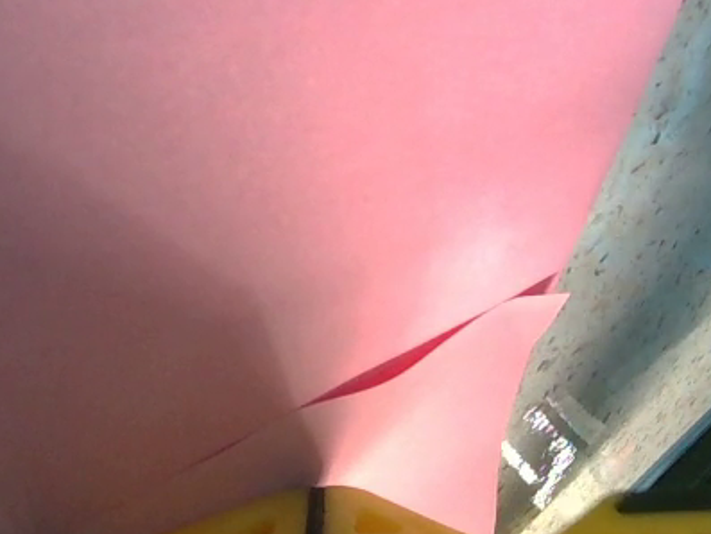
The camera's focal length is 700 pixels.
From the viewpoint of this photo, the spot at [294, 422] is 8.7 cm away.
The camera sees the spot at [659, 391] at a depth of 21.4 cm.
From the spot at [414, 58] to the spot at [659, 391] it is 17.8 cm.
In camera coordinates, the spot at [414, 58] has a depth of 6.9 cm.
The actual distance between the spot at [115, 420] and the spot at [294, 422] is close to 2.7 cm.
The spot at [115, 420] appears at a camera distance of 6.6 cm.
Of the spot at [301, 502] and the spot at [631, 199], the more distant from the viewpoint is the spot at [631, 199].
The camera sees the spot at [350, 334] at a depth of 8.7 cm.
